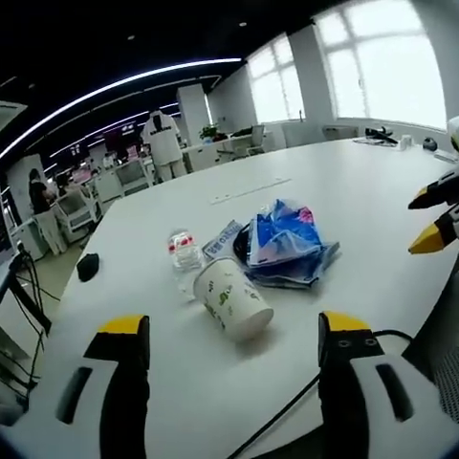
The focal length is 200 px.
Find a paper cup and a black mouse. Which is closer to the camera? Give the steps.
Paper cup: at (232, 300), depth ≈ 19.5 cm
Black mouse: at (88, 265), depth ≈ 38.5 cm
Depths: 19.5 < 38.5
Closer to the camera: paper cup
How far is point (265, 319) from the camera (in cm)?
20.0
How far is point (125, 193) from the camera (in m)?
2.486
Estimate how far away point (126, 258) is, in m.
0.423
